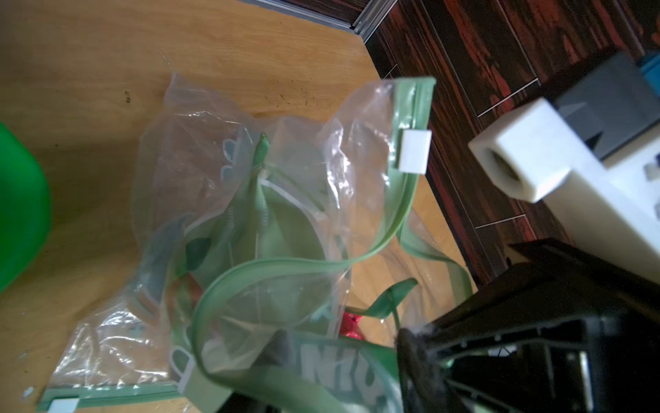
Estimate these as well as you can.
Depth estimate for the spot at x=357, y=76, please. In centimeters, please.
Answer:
55.4 centimeters
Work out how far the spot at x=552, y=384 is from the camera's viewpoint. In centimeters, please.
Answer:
8.8 centimeters
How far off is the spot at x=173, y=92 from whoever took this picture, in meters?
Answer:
0.288 meters
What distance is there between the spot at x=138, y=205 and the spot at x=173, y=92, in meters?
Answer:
0.142 meters
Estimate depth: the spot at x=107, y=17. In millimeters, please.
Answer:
272 millimeters
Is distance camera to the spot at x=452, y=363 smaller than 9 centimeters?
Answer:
no
